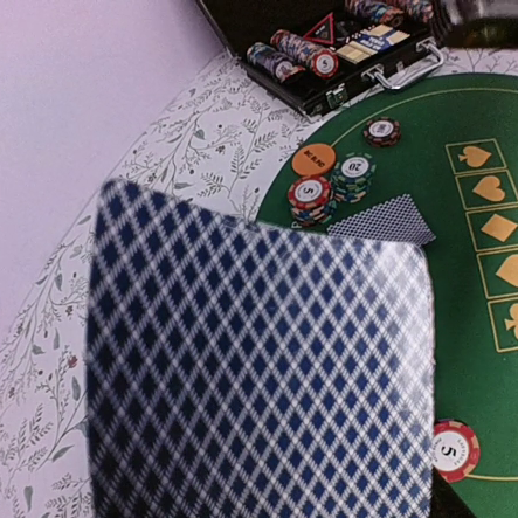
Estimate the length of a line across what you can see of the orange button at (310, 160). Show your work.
True span ≈ 4.9 cm
Opposite edges: (292, 160), (336, 160)
Span in the image = 336 − 292 = 44 px
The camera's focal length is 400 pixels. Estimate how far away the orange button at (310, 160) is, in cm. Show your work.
Distance from the camera = focal length × true span ÷ span in the image = 400 × 4.9 ÷ 44 = 44.5 cm
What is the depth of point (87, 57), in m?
0.44
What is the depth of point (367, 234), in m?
0.35
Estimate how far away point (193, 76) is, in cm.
61.8
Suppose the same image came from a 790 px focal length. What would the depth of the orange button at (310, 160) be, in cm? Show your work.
Distance from the camera = focal length × true span ÷ span in the image = 790 × 4.9 ÷ 44 = 88.0 cm
